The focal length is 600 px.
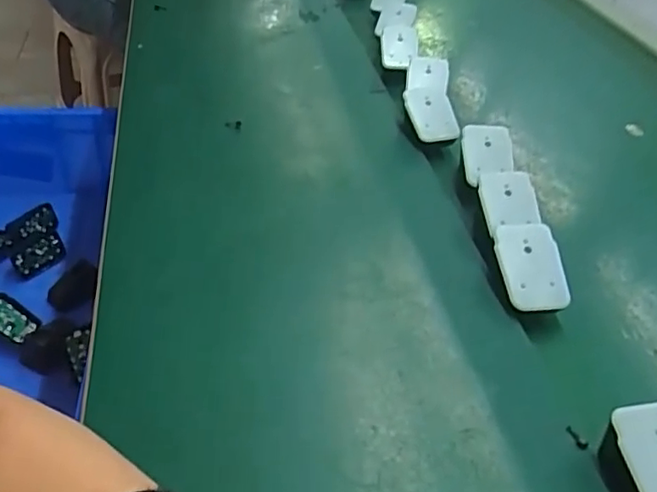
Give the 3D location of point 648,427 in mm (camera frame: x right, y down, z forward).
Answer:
(173, 98, 340)

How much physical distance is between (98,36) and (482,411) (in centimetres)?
116.8

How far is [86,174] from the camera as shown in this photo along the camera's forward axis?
32.64 inches

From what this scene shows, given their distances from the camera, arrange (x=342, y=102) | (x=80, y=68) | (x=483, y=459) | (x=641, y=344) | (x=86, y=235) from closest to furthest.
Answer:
(x=483, y=459) < (x=641, y=344) < (x=342, y=102) < (x=86, y=235) < (x=80, y=68)

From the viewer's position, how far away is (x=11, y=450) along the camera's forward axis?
0.26 meters

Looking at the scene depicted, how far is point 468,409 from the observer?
0.37m

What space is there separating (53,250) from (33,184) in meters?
0.15

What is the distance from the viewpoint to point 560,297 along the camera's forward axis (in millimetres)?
429

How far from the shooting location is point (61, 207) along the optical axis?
85.9 centimetres

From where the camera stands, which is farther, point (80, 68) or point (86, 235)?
point (80, 68)

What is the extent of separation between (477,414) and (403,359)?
2.20 inches

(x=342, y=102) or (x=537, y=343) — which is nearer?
(x=537, y=343)

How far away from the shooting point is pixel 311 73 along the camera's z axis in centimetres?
67.0

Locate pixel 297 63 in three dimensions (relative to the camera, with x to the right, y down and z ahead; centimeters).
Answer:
(-3.8, -21.6, 70.0)

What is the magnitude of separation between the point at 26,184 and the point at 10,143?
66 mm

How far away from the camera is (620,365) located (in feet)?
1.39

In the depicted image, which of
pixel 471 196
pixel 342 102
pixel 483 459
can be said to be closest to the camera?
pixel 483 459

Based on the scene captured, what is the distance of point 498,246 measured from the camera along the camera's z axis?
44.9 centimetres

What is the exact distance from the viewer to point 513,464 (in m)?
0.35

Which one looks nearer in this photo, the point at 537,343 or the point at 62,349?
the point at 537,343

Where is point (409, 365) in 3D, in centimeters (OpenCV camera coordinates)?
(5.2, 7.7, 39.3)

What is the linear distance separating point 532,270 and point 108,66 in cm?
124.4

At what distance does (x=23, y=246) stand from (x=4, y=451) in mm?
551
